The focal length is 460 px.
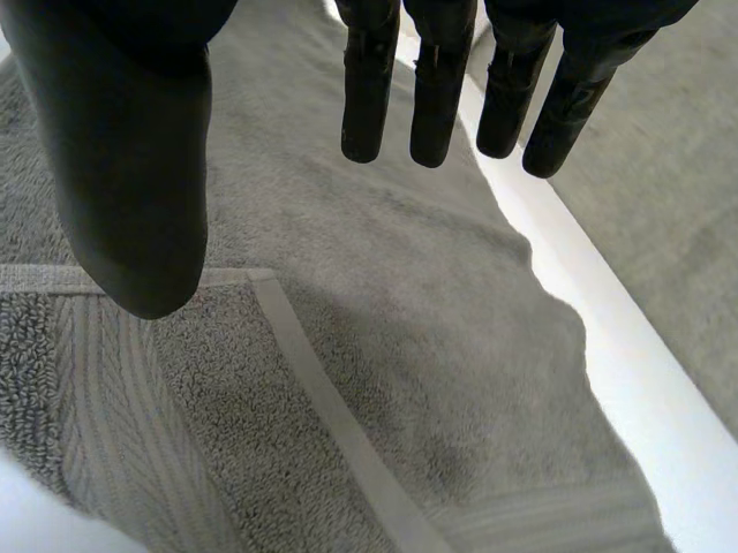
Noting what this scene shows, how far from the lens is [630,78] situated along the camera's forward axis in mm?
667

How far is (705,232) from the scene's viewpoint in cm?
56.2

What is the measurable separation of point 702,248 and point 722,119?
16.5 centimetres

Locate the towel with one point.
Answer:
(381, 311)

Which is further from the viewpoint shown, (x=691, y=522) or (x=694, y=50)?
(x=694, y=50)

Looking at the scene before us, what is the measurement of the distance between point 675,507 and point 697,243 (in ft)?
1.119

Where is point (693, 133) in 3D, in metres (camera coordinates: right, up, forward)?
(0.431, 0.183, 0.589)

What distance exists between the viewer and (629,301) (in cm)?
60.1

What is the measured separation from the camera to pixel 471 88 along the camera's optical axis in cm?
87.4

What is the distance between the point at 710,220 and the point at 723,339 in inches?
5.76

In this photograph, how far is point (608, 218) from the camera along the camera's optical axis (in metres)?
0.661

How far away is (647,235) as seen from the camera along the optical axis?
0.615 metres

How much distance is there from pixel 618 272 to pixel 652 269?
0.141 feet

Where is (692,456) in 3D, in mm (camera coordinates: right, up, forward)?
(318, -179, 437)

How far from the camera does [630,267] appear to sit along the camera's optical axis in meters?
0.626

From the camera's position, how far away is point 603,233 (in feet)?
2.176

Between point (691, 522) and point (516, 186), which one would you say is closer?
point (691, 522)
